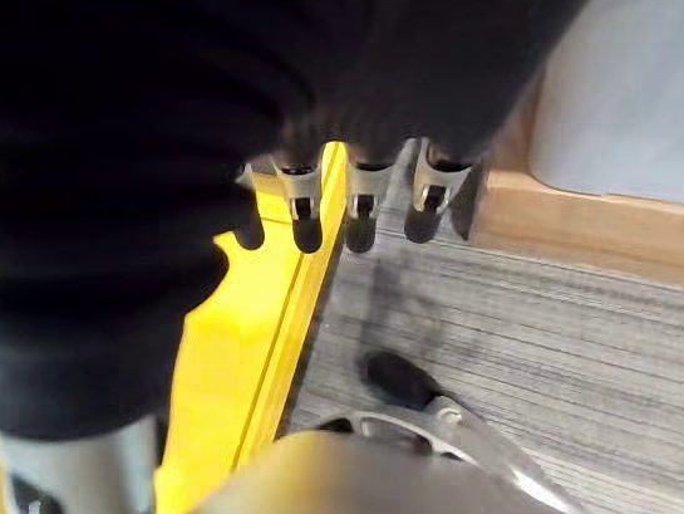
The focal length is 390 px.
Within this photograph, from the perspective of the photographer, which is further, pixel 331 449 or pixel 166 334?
pixel 331 449

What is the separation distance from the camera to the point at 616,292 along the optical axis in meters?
0.584

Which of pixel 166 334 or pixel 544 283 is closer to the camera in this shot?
pixel 166 334

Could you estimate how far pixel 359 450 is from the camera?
0.396ft

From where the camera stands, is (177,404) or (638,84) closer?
(638,84)

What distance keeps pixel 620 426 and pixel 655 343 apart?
0.119m

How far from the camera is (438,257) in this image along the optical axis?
0.630 m

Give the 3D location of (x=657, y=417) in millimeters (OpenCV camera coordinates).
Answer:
(401, 207, 537)

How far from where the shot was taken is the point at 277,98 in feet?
0.217

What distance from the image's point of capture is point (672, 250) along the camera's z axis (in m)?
0.498

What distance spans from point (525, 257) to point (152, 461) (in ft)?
2.039

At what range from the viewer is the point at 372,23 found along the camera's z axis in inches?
2.62

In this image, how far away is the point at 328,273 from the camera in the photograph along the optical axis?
0.651 metres

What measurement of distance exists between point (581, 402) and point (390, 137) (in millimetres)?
585

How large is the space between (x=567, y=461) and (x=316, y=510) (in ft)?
1.938

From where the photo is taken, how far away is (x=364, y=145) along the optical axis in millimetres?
117

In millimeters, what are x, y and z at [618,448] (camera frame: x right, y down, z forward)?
(355, 247, 535)
